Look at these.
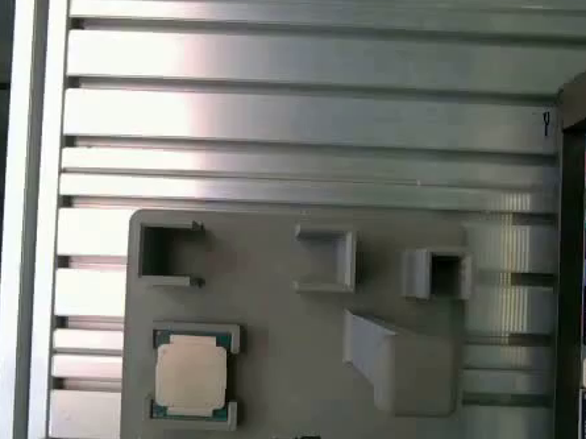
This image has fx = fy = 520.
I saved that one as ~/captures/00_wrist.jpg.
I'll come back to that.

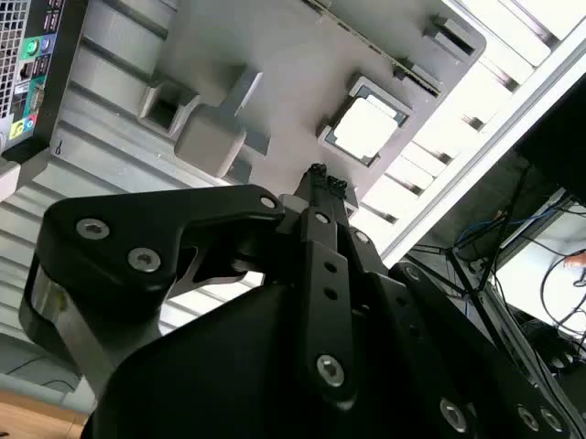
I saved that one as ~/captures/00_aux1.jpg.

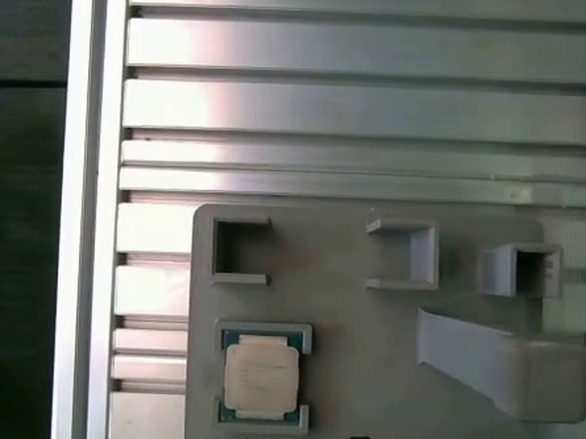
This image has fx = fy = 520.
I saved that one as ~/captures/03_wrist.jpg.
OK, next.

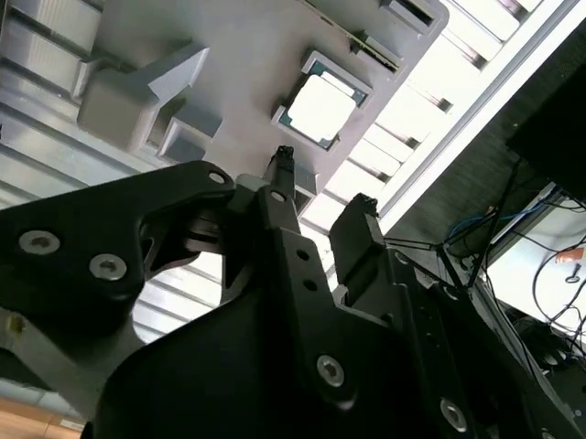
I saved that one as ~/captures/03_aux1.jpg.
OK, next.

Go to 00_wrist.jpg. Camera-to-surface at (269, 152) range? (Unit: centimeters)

34.8 centimetres.

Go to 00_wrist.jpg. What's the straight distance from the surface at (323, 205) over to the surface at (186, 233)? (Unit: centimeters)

9.1 centimetres.

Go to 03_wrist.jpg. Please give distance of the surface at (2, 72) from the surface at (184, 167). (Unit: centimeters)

109.4 centimetres.

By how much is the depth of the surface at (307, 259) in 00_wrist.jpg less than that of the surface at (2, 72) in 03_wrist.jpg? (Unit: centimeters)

85.8 centimetres.

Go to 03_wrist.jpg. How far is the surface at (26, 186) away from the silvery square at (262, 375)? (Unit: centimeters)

104.8 centimetres.

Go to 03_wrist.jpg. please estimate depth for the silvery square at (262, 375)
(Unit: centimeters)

29.8 centimetres.

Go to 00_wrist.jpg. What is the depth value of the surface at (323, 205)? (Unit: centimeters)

34.6 centimetres.

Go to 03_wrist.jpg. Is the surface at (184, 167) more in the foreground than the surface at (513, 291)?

No.

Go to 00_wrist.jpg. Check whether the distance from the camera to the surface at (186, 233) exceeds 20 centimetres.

Yes.

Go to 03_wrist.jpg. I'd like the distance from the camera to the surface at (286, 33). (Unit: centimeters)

34.2 centimetres.

